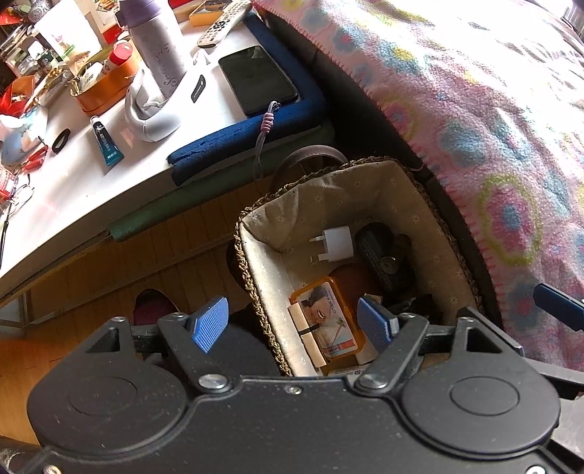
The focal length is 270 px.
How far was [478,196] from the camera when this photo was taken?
0.641ft

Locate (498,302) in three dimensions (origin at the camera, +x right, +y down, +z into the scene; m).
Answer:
(0.180, 0.057, 0.188)

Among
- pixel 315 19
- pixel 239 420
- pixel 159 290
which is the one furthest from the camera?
pixel 159 290

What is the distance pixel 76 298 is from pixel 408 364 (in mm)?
762

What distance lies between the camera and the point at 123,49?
0.297 metres

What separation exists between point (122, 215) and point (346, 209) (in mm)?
306

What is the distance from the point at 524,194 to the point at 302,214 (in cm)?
22.0

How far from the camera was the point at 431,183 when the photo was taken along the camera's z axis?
23.3cm

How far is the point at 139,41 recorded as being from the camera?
22.4cm

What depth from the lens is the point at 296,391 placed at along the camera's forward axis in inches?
2.29

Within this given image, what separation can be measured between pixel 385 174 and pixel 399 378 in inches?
9.17

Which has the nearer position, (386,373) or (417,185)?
(386,373)

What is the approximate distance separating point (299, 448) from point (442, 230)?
23.7 centimetres

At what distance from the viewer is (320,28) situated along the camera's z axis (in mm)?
293

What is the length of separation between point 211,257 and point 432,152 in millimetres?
461

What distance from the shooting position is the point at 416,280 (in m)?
0.280

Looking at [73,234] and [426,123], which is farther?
[73,234]

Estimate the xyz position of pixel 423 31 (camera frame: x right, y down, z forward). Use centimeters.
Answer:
(16.1, -25.9, 23.8)

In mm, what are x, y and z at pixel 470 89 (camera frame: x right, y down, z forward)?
(178, -151, 203)

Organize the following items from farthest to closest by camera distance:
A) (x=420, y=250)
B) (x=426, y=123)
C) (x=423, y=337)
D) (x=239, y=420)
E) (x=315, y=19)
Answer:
(x=315, y=19) → (x=420, y=250) → (x=426, y=123) → (x=423, y=337) → (x=239, y=420)

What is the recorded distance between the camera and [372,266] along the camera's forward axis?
0.275 m

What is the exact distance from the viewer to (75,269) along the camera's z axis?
54.5cm

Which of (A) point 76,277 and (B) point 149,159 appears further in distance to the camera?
(A) point 76,277
